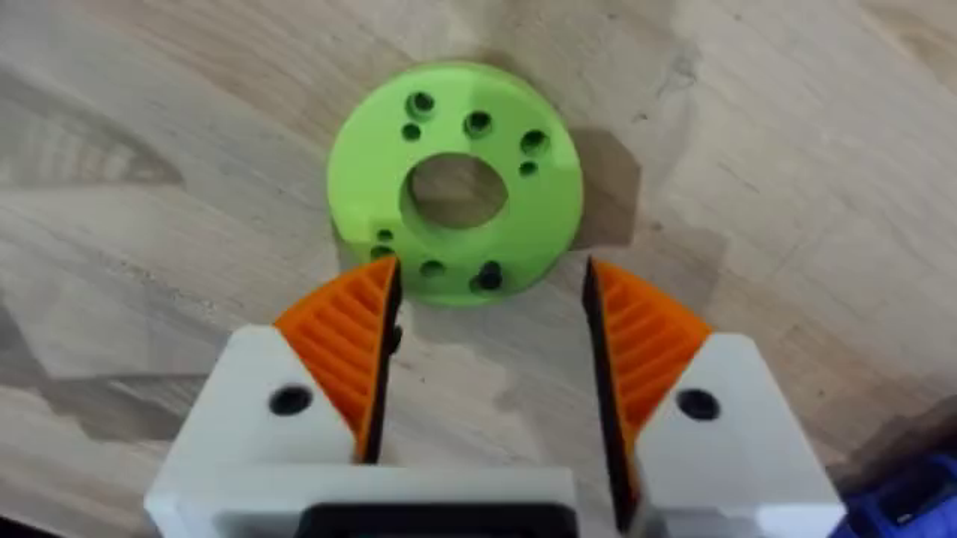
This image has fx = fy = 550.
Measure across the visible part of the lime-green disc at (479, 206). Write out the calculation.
Physical size ≈ 8.7 cm
Edge pixels: (369, 97), (545, 272)
Apparent size = √((545 − 369)² + (272 − 97)²) = 248 px
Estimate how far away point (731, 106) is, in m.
0.191
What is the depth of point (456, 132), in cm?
17.8
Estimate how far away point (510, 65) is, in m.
0.185
